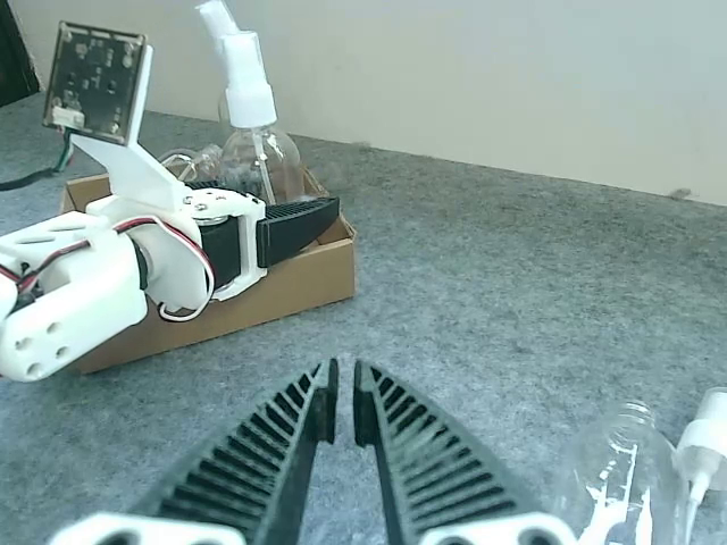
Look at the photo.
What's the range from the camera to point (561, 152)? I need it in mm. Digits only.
414

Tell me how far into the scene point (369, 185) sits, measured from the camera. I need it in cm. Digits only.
42

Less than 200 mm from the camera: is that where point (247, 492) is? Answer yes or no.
yes

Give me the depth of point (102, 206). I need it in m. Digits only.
0.22

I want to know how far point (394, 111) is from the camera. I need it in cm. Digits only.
46

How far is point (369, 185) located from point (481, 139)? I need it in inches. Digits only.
4

